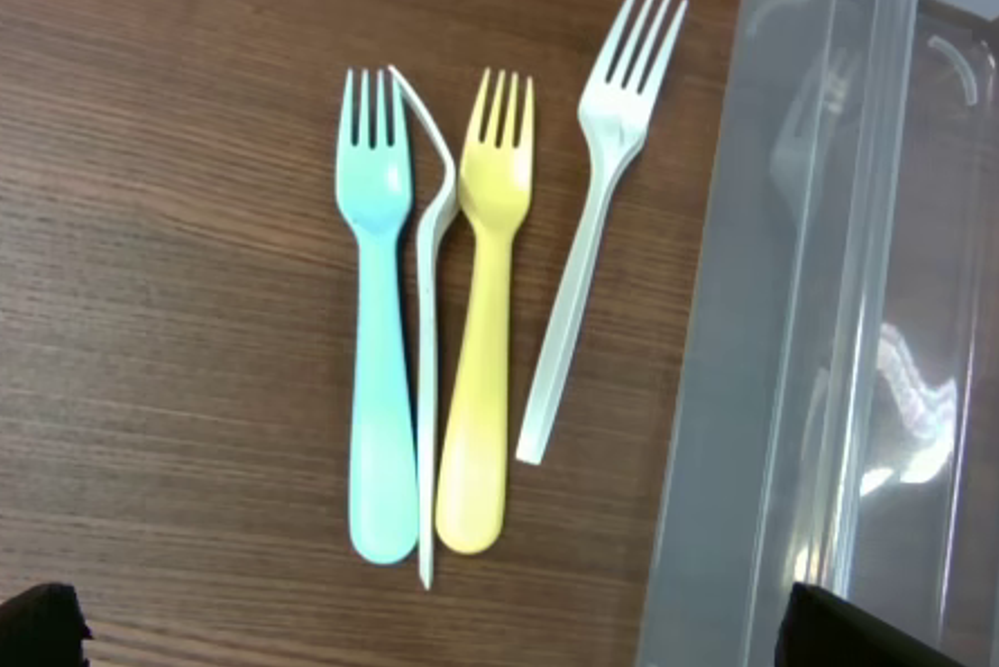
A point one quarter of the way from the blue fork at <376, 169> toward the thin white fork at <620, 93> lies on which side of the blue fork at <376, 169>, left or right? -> right
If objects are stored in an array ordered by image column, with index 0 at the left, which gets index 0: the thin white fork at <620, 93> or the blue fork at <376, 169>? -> the blue fork
